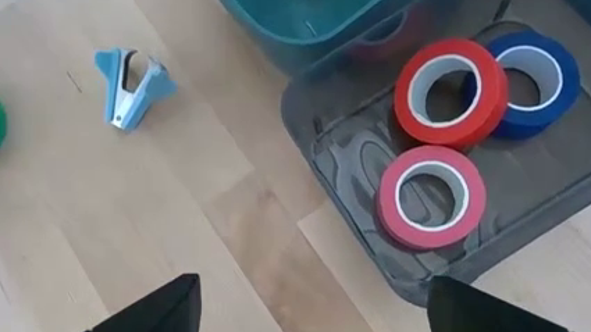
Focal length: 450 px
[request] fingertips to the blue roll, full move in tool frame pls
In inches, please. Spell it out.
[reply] Six inches to the right, two inches up, eight inches forward
